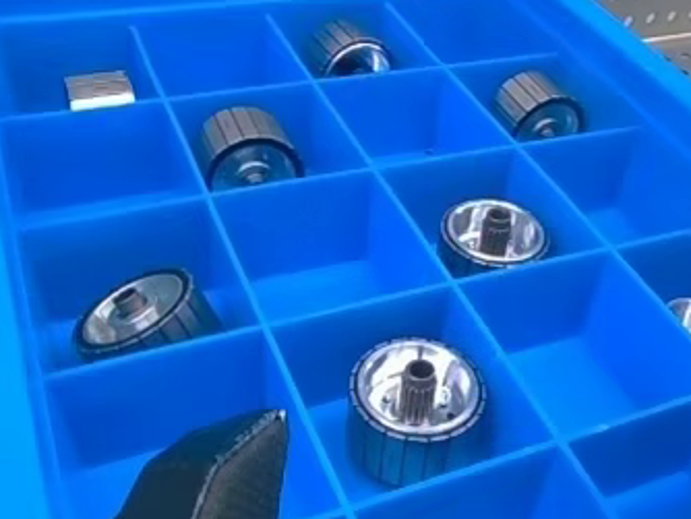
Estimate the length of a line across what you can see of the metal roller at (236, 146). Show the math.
True size: about 2.6 cm
Opposite edges: (203, 152), (286, 138)
Size in the image = sqrt((286 - 203)^2 + (152 - 138)^2) = 84 px
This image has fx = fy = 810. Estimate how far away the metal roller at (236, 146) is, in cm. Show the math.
Depth = focal length * true size / size in the image = 810 * 2.6 / 84 = 25.1 cm
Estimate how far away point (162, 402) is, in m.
0.195
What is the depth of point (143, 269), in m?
0.229
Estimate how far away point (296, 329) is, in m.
0.201
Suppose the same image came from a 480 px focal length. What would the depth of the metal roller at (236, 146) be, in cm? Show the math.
Depth = focal length * true size / size in the image = 480 * 2.6 / 84 = 14.9 cm
